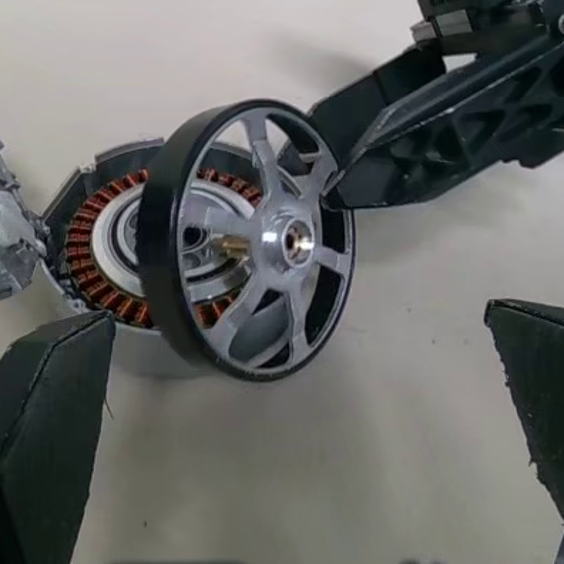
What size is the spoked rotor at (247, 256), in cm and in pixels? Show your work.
Actual size ≈ 7.3 cm
Edges: (213, 110), (277, 378)
Apparent size = √((277 − 213)² + (378 − 110)²) = 276 px
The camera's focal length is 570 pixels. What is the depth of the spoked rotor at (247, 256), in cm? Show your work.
Depth = focal length × actual size / apparent size = 570 × 7.3 / 276 = 15.1 cm
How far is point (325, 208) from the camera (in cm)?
17.0
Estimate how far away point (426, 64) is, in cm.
20.3
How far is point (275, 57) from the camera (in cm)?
29.5
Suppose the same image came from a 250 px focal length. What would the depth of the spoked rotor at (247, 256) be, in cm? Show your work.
Depth = focal length × actual size / apparent size = 250 × 7.3 / 276 = 6.6 cm
